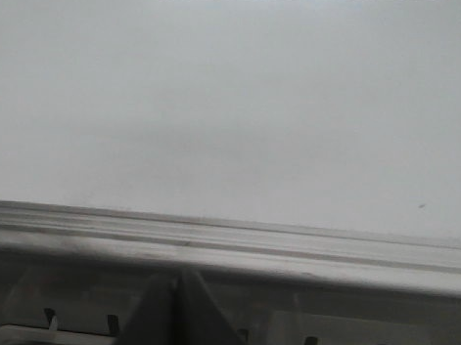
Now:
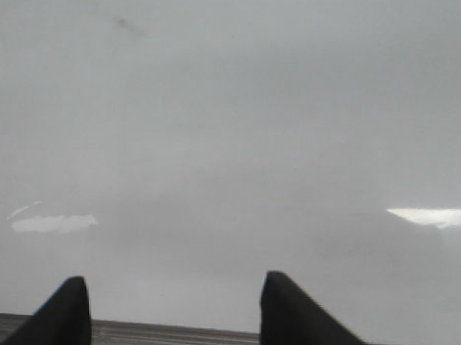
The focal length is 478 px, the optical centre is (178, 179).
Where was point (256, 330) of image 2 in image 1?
[68, 202]
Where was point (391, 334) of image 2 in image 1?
[227, 208]
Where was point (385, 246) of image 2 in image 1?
[233, 103]
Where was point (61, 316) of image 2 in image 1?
on the gripper
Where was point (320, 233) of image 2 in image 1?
[163, 83]
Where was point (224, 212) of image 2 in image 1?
[51, 51]
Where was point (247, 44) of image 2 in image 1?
out of view
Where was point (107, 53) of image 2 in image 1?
out of view
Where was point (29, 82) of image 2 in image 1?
out of view
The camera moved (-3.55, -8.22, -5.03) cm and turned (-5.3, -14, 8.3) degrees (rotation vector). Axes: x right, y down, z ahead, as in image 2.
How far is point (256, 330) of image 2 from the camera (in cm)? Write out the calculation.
Match in image 1: (68, 202)
Lens distortion: small
Without the rotation = (68, 202) rotated by (5.3, 14, -8.3) degrees = (188, 165)
Shift in y = 165 - 330 = -165 px
Pixels from centre = 165 - 179 = -14 px
Depth = (focal length × move down - pixels from centre × move ahead) / shift = (478 × (-8.22) - (-14) × (-5.03)) / (-165) = (-3929.16 - 70.42) / (-165) = -3999.58 / (-165) = 24.2 cm
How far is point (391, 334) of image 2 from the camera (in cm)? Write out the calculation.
Match in image 1: (227, 208)
Lens distortion: small
Without the rotation = (227, 208) rotated by (5.3, 14, -8.3) degrees = (351, 147)
Shift in y = 147 - 334 = -187 px
Pixels from centre = 147 - 179 = -32 px
Depth = (focal length × move down - pixels from centre × move ahead) / shift = (478 × (-8.22) - (-32) × (-5.03)) / (-187) = (-3929.16 - 160.96) / (-187) = -4090.12 / (-187) = 21.9 cm
